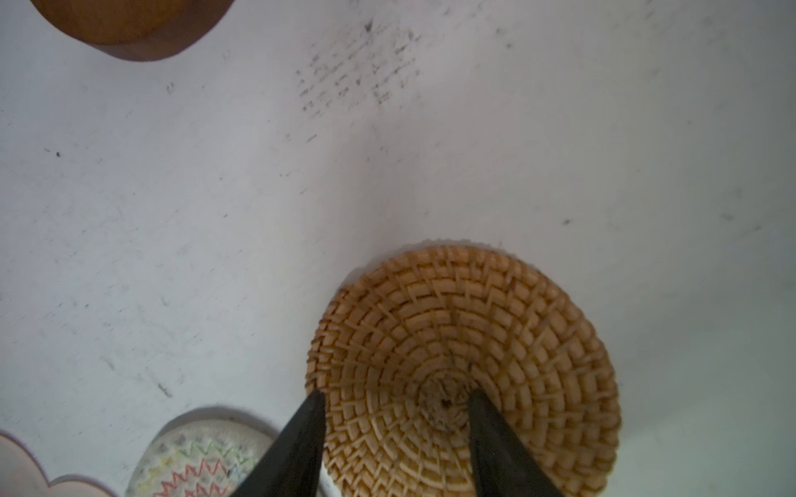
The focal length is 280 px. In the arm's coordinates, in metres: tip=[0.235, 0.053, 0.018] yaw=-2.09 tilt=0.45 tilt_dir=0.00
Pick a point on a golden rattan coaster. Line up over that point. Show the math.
Golden rattan coaster: at (496, 322)
Where the gripper would land: (397, 394)
Gap right in the image ≈ 0.033 m
Gap up in the image ≈ 0.027 m
Image right, in the arm's axes = (cos(yaw), sin(yaw)) = (cos(-2.09), sin(-2.09)) = (-0.496, -0.868)
Image up, in the arm's axes = (-sin(yaw), cos(yaw)) = (0.868, -0.496)
Move = gap right × image right + gap up × image up = 0.033 × (-0.496, -0.868) + 0.027 × (0.868, -0.496) = (0.007, -0.042) m
Goal = tip + move = (0.235, 0.053) + (0.007, -0.042) = (0.242, 0.011) m
Length of the move = √(0.007² + (-0.042)²) = 0.043 m
Lined up already (within 0.02 m)? 0.043 ≥ 0.02, so no
